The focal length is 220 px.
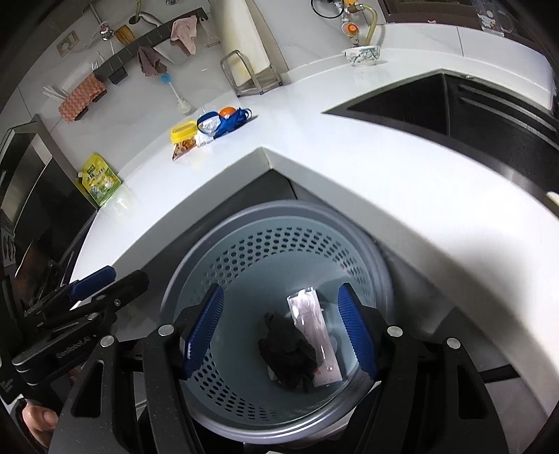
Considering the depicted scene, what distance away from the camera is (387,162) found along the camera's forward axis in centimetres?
14.3

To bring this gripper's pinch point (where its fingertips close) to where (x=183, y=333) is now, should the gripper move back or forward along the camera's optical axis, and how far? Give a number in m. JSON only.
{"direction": "back", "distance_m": 0.055}

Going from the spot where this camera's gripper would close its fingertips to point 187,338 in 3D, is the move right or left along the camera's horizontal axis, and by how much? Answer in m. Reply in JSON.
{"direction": "left", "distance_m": 0.037}

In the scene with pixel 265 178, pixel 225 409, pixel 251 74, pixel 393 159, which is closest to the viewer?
pixel 393 159

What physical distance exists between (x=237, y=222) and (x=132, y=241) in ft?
0.484

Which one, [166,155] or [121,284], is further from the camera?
[166,155]

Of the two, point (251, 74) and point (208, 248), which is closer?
point (208, 248)

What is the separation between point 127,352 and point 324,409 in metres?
0.131

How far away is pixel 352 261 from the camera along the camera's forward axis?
22.6cm

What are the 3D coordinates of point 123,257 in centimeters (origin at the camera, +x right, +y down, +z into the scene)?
(-20.9, 2.5, 23.0)

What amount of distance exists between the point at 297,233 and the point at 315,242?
1.06 inches

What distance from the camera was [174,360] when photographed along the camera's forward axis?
0.062 metres

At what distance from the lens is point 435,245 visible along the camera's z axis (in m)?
0.092

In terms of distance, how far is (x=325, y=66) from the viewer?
0.499 metres

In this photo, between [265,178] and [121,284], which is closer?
[121,284]

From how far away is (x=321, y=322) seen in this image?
35.7cm

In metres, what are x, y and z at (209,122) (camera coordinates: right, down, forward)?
(-0.140, -0.227, 0.362)

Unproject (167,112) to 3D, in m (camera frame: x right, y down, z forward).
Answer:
(-0.401, -0.448, 0.590)

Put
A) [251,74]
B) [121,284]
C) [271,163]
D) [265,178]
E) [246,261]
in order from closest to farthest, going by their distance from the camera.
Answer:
[121,284] < [271,163] < [265,178] < [246,261] < [251,74]

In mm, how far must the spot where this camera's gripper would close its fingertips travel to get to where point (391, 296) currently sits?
89

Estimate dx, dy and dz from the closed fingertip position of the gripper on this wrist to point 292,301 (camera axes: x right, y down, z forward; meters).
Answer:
(0.021, 0.082, 0.265)

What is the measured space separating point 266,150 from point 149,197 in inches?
8.81

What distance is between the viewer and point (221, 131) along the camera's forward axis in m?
0.345

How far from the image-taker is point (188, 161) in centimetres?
33.7

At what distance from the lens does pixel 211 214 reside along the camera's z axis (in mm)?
274

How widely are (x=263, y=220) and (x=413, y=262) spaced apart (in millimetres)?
197

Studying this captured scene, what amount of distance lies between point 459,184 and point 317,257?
0.728 feet
